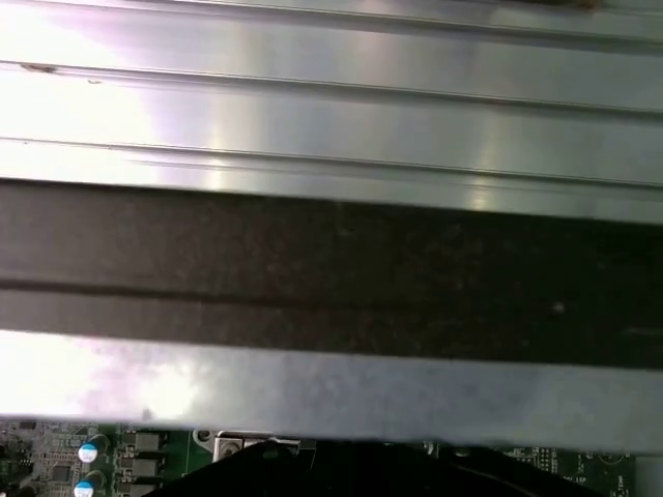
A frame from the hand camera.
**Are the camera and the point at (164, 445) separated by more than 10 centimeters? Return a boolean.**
true

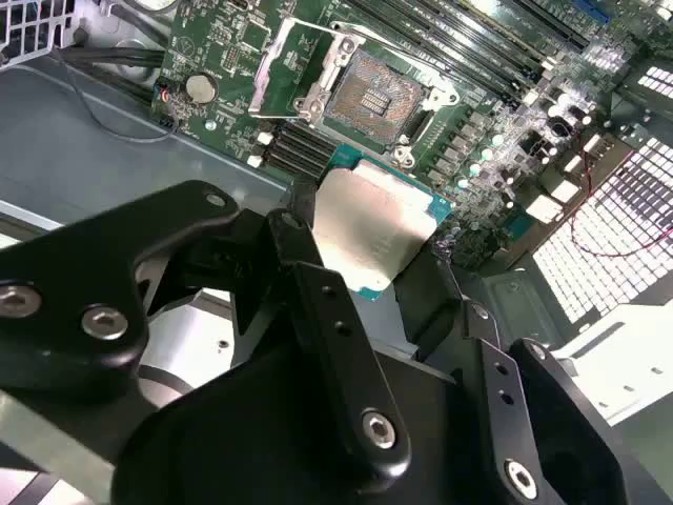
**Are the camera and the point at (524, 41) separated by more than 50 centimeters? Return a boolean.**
false

